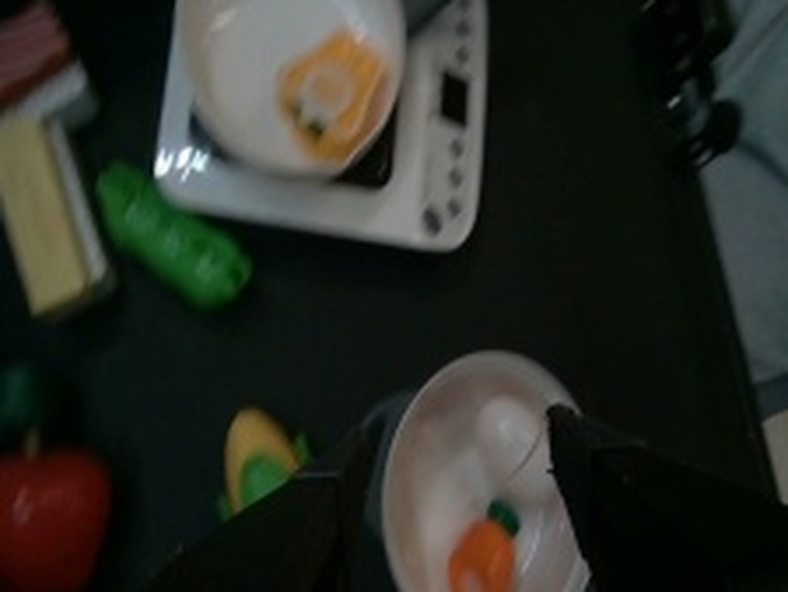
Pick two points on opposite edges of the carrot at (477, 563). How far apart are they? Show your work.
Real size ≈ 3.4 cm
Edges: (449, 561), (512, 566)
Size in the image = √((512 − 449)² + (566 − 561)²) = 63 px
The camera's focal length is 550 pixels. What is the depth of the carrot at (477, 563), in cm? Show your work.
Depth = focal length × real size ÷ size in the image = 550 × 3.4 ÷ 63 = 29.7 cm
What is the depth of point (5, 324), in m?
0.295
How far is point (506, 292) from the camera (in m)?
0.353
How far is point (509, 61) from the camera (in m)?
0.377
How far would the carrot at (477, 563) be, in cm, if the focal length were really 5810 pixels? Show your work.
Depth = focal length × real size ÷ size in the image = 5810 × 3.4 ÷ 63 = 313.6 cm
